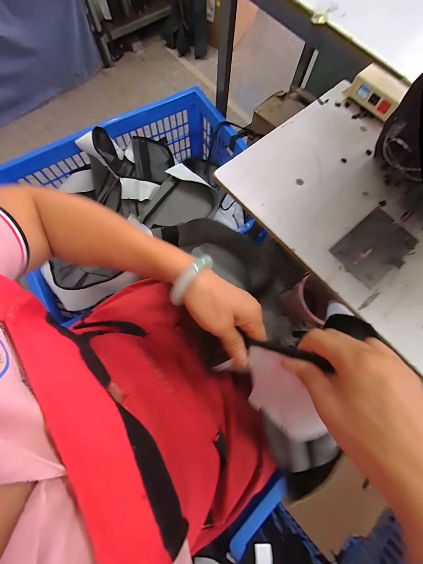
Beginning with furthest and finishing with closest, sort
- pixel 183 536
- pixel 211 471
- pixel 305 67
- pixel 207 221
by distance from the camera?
pixel 305 67 > pixel 207 221 > pixel 211 471 > pixel 183 536

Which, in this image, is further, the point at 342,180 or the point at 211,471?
the point at 342,180

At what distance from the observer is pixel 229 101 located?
1.370 meters

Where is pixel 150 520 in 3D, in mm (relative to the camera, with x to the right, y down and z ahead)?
(-47, 183, 167)

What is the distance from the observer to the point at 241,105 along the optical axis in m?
1.383

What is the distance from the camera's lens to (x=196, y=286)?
0.233 meters

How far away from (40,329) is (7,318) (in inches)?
1.14

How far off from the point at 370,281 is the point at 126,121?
0.952 m

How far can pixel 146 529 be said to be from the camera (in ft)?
0.531

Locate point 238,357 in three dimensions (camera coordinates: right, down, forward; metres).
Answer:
(0.030, 0.085, 0.244)

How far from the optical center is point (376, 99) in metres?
0.444

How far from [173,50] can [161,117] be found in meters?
1.090

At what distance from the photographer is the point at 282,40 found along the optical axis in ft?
4.105

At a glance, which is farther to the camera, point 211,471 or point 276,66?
point 276,66

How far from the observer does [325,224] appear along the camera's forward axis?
400 mm

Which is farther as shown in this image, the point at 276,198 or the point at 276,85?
the point at 276,85

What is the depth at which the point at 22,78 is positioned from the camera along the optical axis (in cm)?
118.2

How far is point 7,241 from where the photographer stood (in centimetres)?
21.4

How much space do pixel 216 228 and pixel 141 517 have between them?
0.483m

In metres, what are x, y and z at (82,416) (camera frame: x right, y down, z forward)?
(-0.108, 0.112, 0.182)

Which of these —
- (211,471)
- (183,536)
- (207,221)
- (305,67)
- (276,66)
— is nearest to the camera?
(183,536)

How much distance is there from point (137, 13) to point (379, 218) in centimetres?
192.4

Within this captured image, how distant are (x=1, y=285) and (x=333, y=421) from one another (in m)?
0.298
